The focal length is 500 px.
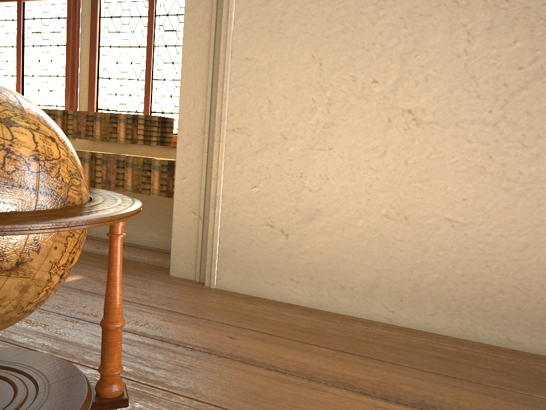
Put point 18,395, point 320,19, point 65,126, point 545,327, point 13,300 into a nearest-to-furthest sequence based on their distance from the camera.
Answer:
point 13,300, point 18,395, point 545,327, point 320,19, point 65,126

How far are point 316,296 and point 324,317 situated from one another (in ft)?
0.79

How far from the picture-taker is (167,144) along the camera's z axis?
5.15 m

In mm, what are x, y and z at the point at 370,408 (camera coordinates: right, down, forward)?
(481, 998, 2452)

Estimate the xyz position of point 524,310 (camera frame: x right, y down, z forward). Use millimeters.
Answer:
(1697, 711, 3387)

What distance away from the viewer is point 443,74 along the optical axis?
3.49m

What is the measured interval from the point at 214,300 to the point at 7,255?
260 cm

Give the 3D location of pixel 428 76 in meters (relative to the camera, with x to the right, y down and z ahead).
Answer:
(1.08, -0.89, 3.53)

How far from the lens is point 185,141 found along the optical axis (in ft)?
14.5

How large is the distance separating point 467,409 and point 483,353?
0.88 m

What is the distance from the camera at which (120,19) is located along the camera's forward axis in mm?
5674

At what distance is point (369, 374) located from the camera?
9.32 ft

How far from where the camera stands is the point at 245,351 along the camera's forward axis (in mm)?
3017

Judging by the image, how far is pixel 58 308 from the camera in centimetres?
350

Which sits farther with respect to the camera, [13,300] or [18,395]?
[18,395]

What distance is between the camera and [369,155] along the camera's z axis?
147 inches

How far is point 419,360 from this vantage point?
3097 mm

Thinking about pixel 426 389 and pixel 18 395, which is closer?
pixel 18 395

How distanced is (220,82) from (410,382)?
2692mm

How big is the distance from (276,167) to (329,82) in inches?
30.0

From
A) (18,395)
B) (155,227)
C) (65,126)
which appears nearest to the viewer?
(18,395)

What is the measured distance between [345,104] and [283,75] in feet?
1.83

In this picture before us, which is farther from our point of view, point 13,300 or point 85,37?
point 85,37
